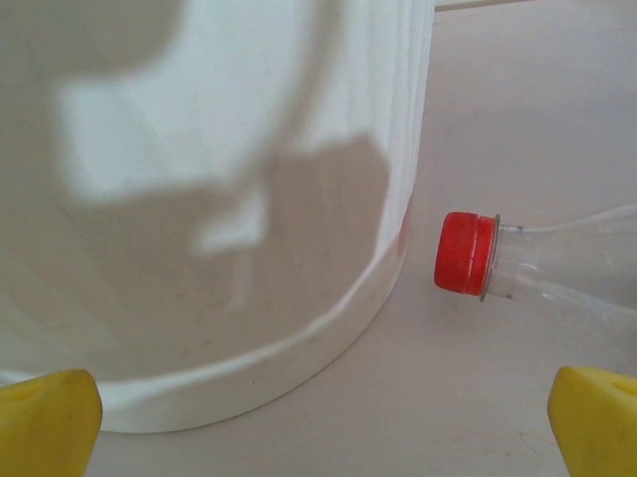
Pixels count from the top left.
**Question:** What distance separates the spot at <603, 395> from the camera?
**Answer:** about 7.8 centimeters

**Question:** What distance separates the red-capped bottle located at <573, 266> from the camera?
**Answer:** about 19.7 centimeters

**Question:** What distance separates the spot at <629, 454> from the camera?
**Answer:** about 7.2 centimeters

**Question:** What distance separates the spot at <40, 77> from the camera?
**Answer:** about 6.3 centimeters

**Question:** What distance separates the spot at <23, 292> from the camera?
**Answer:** about 9.4 centimeters

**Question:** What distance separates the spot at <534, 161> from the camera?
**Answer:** about 24.5 centimeters

